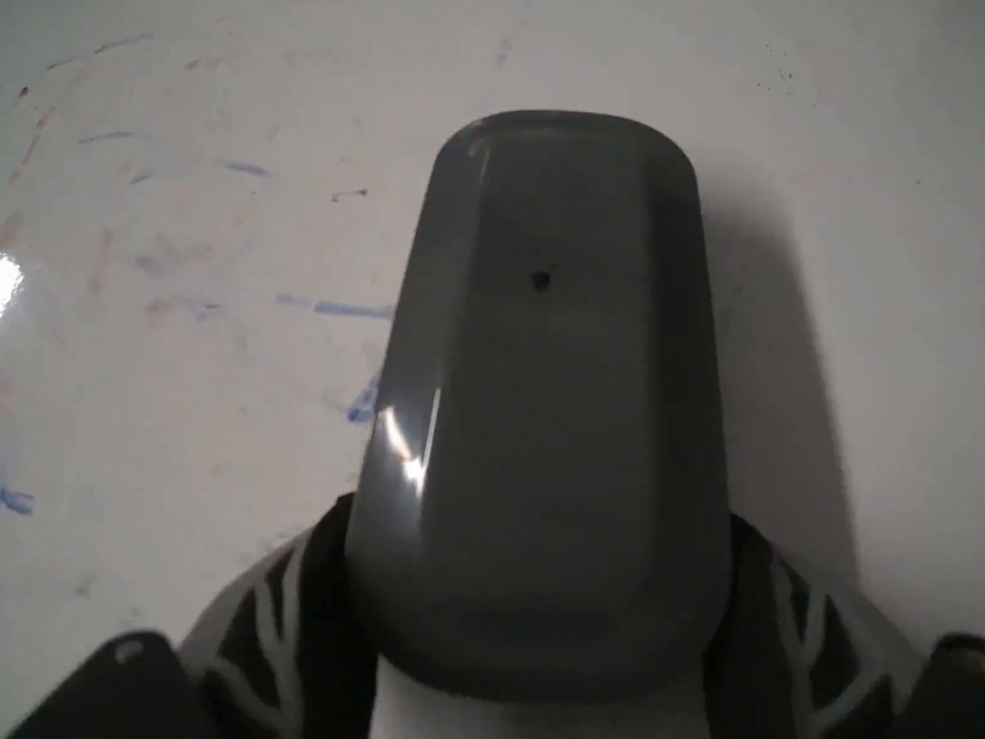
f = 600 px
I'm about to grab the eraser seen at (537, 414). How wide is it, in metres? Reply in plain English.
Width-wise, the eraser seen at (537, 414) comes in at 0.060 m.
